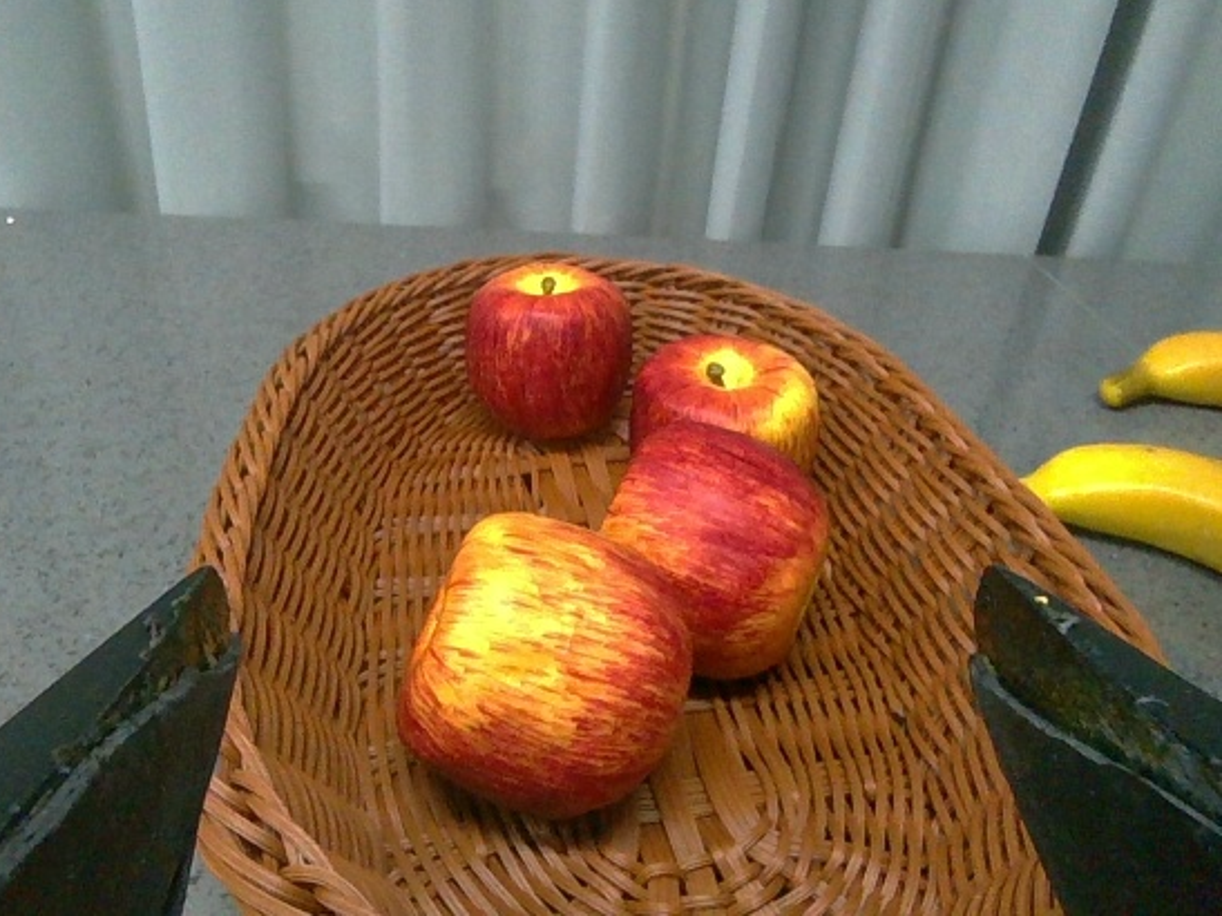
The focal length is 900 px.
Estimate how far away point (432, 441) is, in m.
0.38
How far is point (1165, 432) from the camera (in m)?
0.43
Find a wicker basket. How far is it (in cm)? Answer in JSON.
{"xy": [832, 783], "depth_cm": 23.8}
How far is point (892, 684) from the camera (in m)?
0.27
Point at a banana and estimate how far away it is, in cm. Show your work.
Position in the image: (1144, 492)
Opposite edges: (1118, 534), (1146, 445)
Size in the image = sqrt((1146 - 1118)^2 + (534 - 445)^2) = 93 px
True size: about 3.8 cm
Depth = focal length * true size / size in the image = 900 * 3.8 / 93 = 36.8 cm
